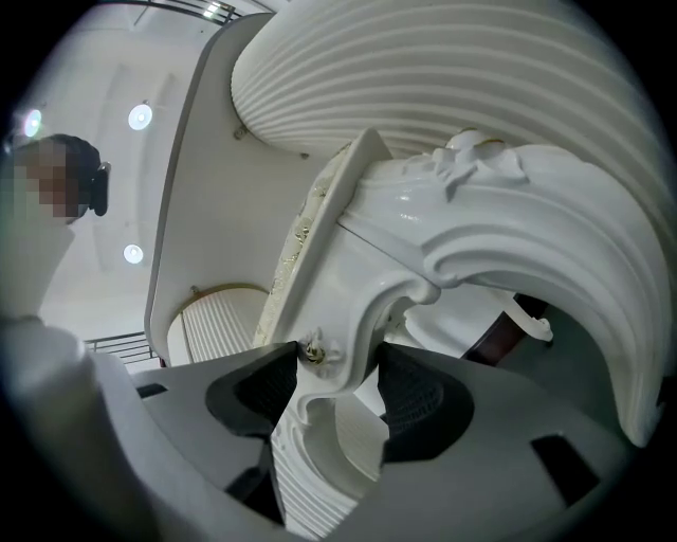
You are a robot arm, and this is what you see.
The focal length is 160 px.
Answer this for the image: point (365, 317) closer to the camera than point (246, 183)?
Yep.
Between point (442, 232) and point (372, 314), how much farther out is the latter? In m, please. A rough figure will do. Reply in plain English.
Point (372, 314) is 0.02 meters farther back.
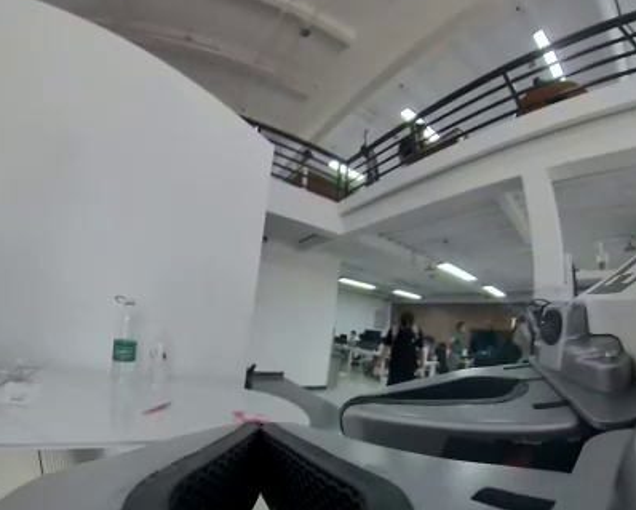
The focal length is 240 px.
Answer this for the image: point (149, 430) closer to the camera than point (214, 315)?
Yep.
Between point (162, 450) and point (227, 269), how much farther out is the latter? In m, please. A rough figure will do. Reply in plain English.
Point (227, 269) is 0.99 meters farther back.
